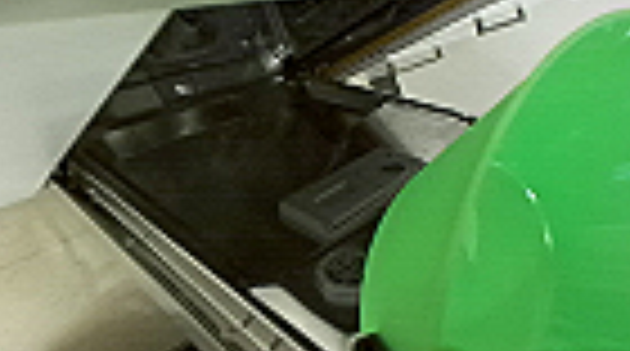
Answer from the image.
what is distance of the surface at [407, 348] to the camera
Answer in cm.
Around 10.7 cm
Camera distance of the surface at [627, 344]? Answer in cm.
Around 18.1 cm
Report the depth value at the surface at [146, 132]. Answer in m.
Around 0.707 m
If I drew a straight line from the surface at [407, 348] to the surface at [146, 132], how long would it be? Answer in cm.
Around 68.9 cm
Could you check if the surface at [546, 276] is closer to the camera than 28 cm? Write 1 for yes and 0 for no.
1
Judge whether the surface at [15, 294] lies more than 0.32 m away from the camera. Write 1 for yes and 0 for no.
1
